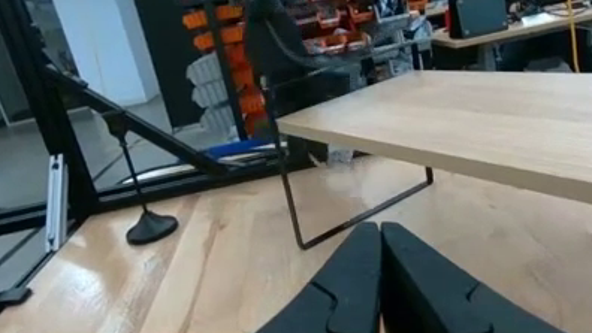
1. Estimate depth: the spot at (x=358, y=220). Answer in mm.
approx. 560 mm
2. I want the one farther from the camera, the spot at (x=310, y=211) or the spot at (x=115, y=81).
the spot at (x=115, y=81)
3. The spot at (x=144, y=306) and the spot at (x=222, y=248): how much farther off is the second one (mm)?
approx. 81 mm
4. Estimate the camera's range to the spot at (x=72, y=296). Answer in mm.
approx. 548 mm
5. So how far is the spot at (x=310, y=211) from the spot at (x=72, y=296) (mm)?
approx. 285 mm
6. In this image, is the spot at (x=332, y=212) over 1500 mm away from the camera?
nope
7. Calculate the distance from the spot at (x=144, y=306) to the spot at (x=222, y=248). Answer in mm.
approx. 112 mm
